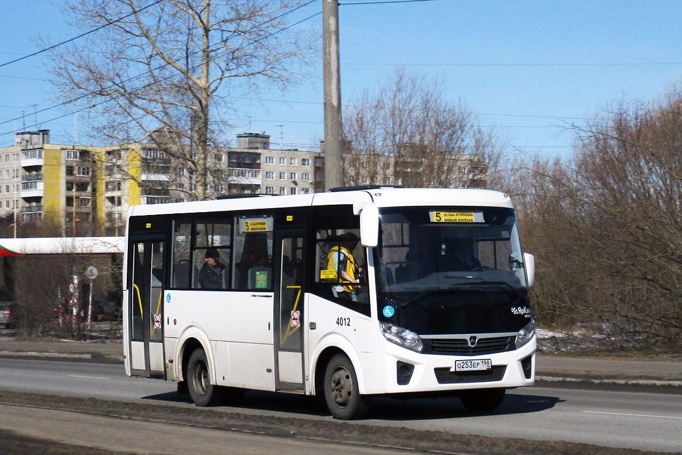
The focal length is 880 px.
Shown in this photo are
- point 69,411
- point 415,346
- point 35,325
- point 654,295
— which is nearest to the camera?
point 415,346

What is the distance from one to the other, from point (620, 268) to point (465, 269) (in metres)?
10.6

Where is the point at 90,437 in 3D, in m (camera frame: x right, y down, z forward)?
(-2.77, 2.32, 9.72)

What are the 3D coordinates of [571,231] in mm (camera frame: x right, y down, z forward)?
(5405, 87, 20609)

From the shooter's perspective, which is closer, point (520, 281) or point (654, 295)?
point (520, 281)

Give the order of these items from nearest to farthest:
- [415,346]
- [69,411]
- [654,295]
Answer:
[415,346]
[69,411]
[654,295]

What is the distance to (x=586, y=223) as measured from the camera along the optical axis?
20.4 meters

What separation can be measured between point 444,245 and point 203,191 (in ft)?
66.8

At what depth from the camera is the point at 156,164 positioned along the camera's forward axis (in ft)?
96.2

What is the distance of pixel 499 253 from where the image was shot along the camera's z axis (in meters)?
10.7

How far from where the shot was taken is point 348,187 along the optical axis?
1120cm

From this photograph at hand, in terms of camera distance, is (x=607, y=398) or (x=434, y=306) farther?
(x=607, y=398)

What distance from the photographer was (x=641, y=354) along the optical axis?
20.1 meters

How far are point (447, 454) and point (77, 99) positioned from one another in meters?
23.6

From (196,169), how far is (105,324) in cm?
1054

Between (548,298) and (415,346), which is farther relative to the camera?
(548,298)

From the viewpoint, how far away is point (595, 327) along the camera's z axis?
21.0 meters

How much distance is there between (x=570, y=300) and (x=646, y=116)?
8.35 metres

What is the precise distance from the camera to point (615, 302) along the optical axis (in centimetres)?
2055

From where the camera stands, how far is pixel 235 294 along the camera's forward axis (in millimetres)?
12398

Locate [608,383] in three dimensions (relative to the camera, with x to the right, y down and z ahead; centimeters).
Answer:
(480, 279, 1575)

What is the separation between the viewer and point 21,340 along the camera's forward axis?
3719 cm

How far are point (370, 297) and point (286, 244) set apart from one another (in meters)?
1.97
